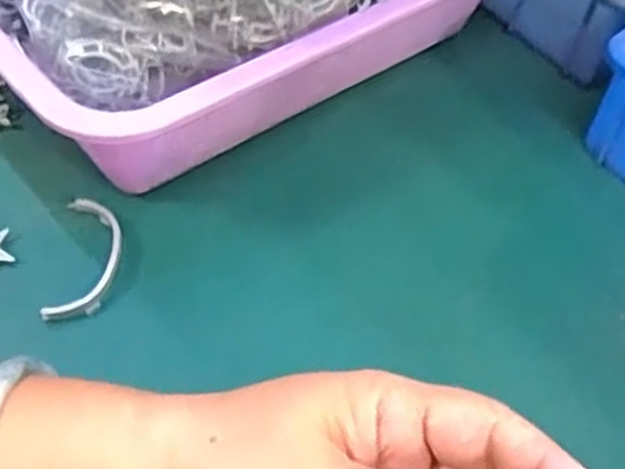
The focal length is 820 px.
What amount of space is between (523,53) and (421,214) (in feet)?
0.500

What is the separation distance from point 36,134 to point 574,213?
0.924 feet

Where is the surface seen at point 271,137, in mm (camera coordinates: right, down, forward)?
(-22, -52, 439)

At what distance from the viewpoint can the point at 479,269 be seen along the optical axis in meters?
0.400

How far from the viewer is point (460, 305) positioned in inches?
15.27

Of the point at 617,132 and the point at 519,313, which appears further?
the point at 617,132

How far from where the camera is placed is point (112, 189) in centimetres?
40.6

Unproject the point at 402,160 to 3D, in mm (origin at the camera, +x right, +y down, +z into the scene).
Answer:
(48, -39, 432)

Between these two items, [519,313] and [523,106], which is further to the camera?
[523,106]

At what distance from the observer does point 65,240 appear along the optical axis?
15.31 inches

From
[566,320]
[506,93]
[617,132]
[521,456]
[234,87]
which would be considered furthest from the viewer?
[506,93]

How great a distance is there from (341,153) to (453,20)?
11.3 cm

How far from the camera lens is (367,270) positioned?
15.48 inches

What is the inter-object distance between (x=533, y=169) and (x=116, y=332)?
0.764 feet

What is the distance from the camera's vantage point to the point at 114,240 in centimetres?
38.5

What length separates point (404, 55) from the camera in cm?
47.2

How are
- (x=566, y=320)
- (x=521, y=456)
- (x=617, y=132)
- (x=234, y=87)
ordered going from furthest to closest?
(x=617, y=132) → (x=566, y=320) → (x=234, y=87) → (x=521, y=456)

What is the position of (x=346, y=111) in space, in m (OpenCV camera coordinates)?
(0.019, -0.068, 0.451)

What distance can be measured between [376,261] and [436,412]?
0.522 ft

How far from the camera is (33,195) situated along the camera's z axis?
1.311ft

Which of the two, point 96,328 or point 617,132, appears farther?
point 617,132

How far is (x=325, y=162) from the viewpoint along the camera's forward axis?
0.425 m

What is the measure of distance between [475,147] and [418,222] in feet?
0.211
